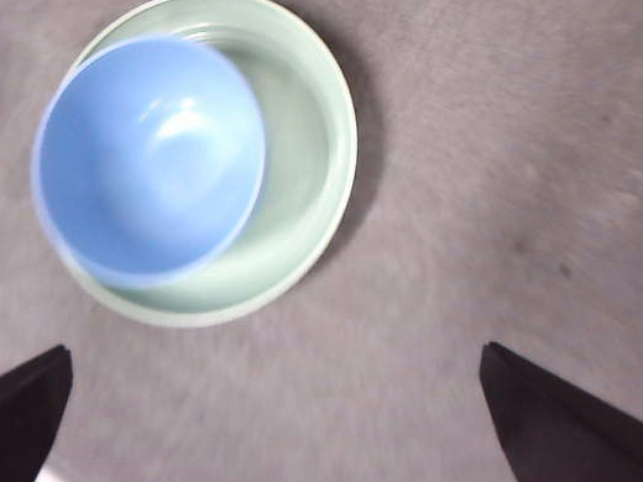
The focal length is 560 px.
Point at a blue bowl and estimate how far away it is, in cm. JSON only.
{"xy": [149, 156], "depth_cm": 34.6}
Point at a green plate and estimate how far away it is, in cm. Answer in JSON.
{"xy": [297, 80], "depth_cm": 32.4}
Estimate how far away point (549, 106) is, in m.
0.294
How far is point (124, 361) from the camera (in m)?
0.348
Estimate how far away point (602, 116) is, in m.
0.287
